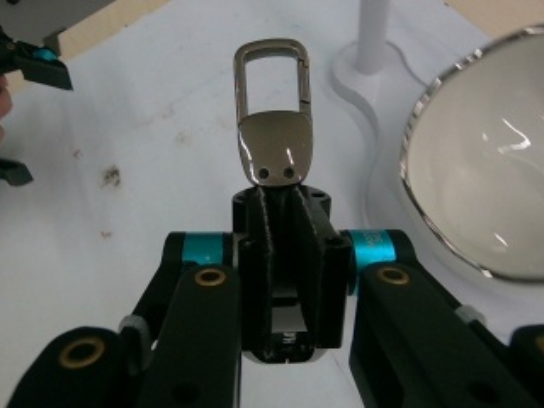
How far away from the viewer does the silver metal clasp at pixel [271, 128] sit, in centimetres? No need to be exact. around 12 centimetres
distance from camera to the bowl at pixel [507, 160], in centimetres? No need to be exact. around 25 centimetres
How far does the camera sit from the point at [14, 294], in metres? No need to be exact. around 0.30 metres
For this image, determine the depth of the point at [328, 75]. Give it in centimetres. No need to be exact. around 33 centimetres
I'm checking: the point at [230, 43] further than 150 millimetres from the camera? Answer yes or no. yes
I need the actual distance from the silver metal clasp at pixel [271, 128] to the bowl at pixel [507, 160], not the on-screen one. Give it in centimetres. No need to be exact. around 20 centimetres
